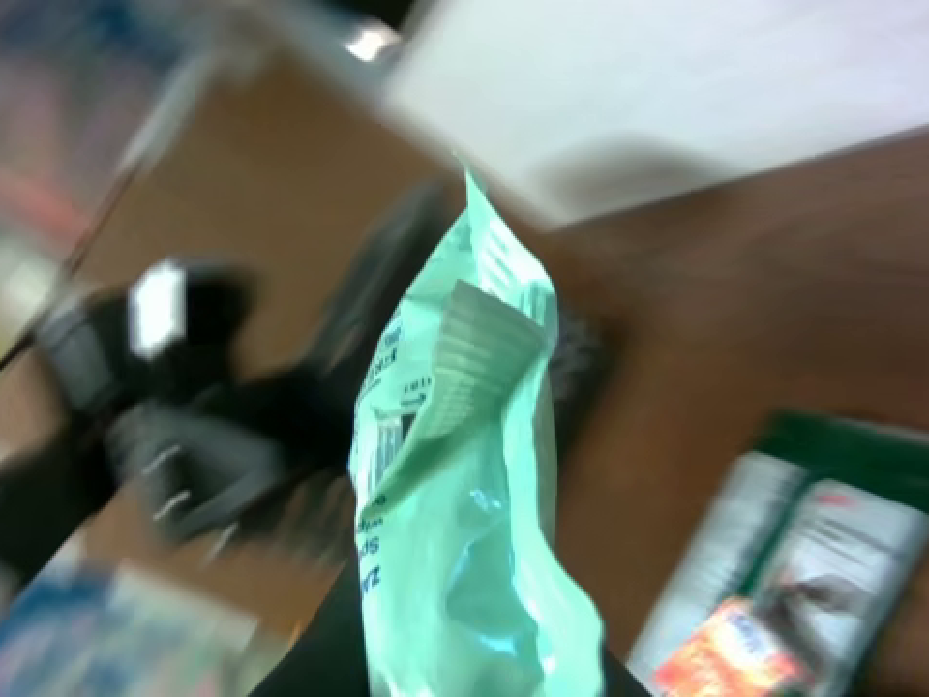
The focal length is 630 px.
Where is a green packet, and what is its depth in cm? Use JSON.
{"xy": [833, 502], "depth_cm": 37.7}
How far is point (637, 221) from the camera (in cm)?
82.0
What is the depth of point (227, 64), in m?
0.92
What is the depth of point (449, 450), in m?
0.07
